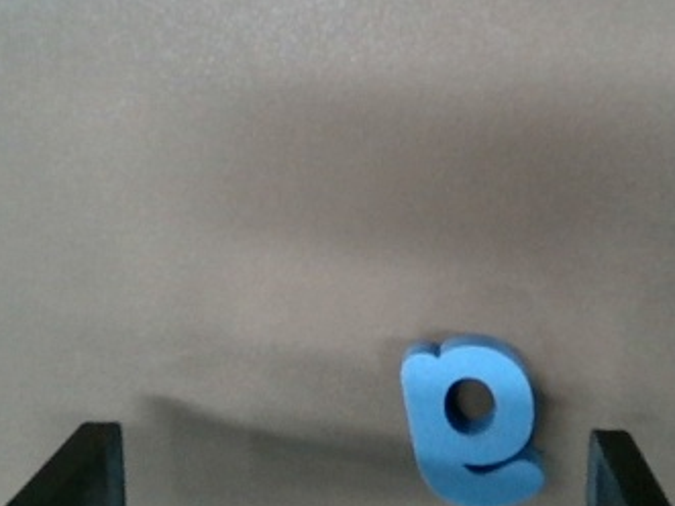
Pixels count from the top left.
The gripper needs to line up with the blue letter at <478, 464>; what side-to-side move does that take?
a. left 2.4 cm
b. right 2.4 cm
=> b
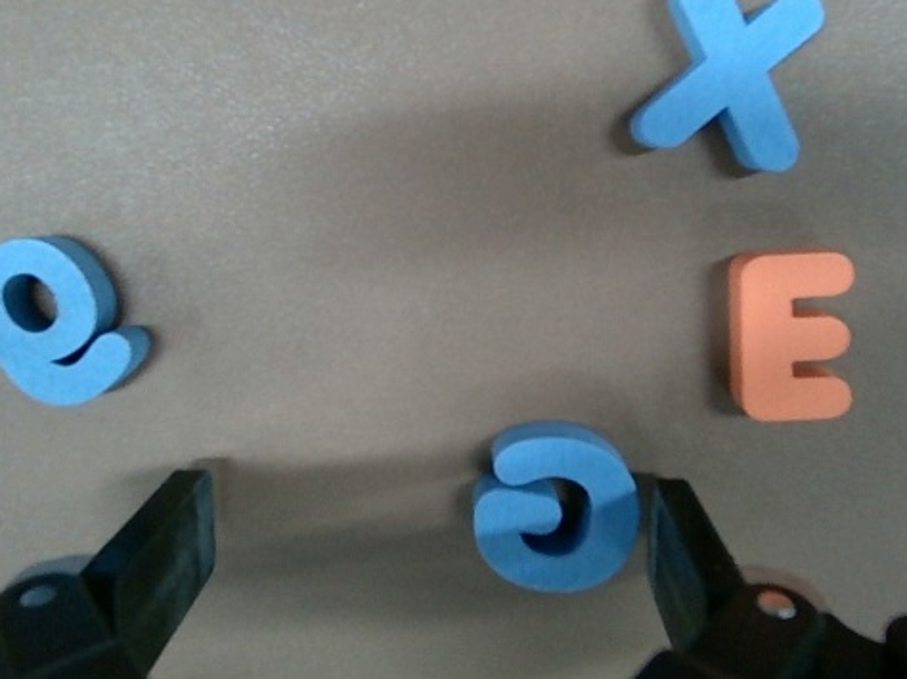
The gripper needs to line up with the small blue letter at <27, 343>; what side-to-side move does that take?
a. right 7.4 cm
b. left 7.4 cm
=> b
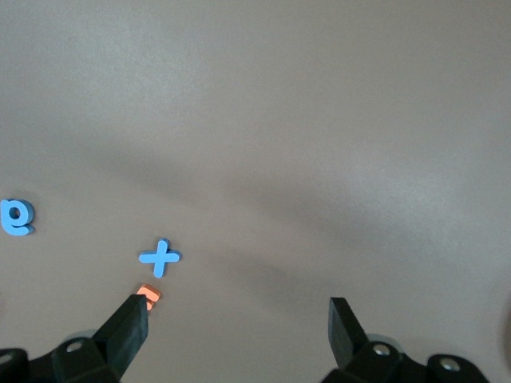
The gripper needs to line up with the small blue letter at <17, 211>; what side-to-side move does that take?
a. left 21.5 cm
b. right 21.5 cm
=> a
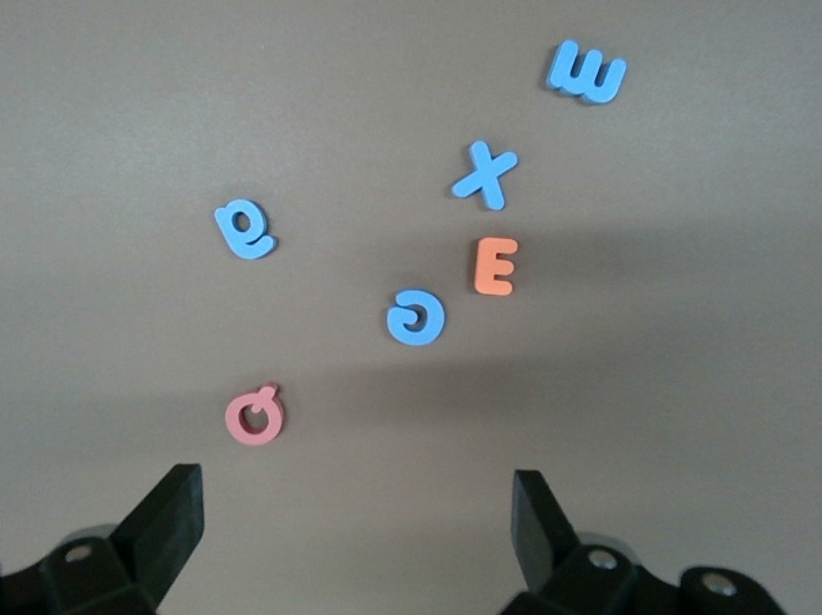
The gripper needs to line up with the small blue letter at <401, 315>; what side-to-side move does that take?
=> Right 1.6 cm.
